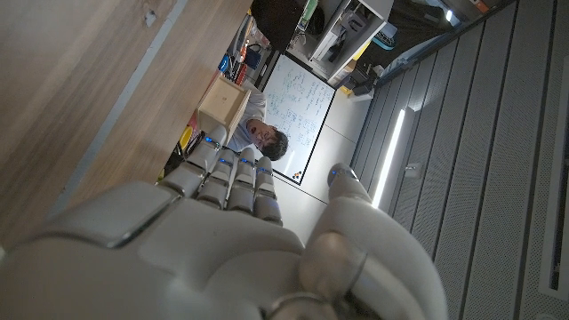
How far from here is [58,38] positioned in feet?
0.455

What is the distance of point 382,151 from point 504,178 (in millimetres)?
1044

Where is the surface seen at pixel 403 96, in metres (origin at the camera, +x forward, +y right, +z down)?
(2.226, 1.385, -0.714)

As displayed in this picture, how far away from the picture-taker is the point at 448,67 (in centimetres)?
183.2

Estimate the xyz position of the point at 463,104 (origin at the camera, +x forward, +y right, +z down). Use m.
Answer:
(1.554, 1.444, -0.440)

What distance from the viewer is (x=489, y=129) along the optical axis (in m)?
1.318

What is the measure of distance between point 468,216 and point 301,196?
1.448 meters

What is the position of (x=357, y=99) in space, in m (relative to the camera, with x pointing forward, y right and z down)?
(2.566, 1.007, -0.792)

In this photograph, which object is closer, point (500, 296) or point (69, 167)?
point (69, 167)

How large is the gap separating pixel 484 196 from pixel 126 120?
1.733 m

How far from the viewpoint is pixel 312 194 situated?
2389 mm

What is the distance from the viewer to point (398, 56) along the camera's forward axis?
217.5cm

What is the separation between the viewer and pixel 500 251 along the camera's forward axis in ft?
3.412

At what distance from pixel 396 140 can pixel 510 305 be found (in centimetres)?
126.4

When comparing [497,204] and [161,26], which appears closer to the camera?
[161,26]

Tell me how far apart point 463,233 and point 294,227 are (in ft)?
4.845

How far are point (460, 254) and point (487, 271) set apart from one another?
0.439 ft

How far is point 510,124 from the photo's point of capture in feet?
4.015

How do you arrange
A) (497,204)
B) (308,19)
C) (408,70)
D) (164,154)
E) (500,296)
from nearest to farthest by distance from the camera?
(164,154)
(500,296)
(497,204)
(308,19)
(408,70)

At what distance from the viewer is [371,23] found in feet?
5.720

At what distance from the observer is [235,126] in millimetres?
648

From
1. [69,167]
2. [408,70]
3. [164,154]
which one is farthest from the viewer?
[408,70]

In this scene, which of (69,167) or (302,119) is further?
(302,119)
